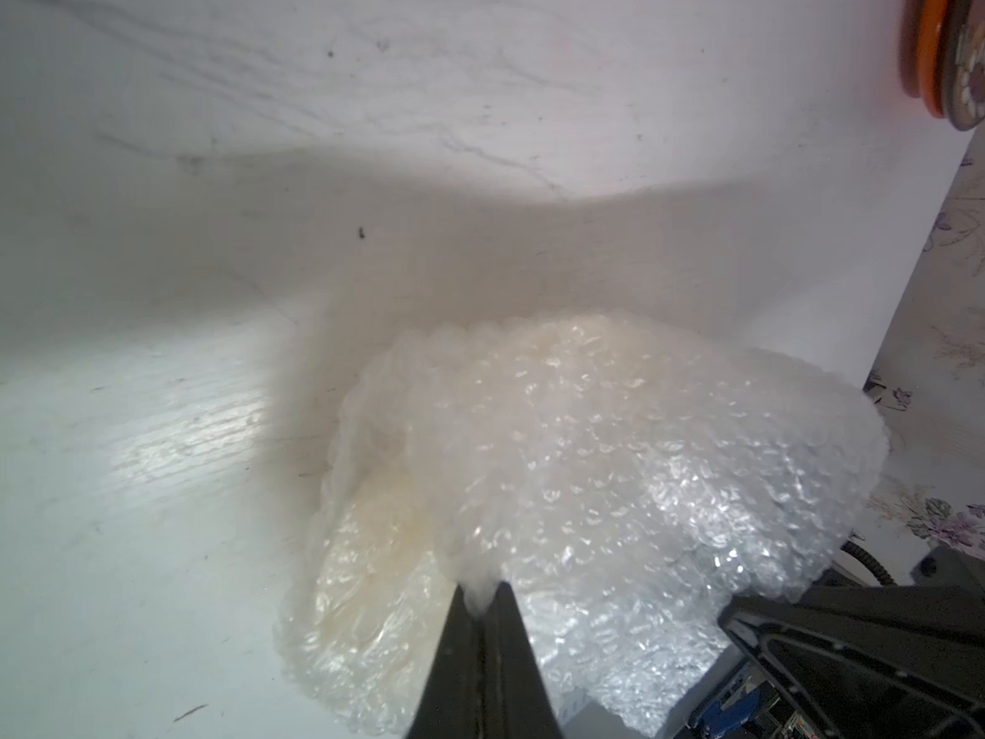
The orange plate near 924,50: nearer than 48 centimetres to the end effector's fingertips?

yes

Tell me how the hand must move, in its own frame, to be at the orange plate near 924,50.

23.8 centimetres to the right; 12.9 centimetres up; 21.3 centimetres forward

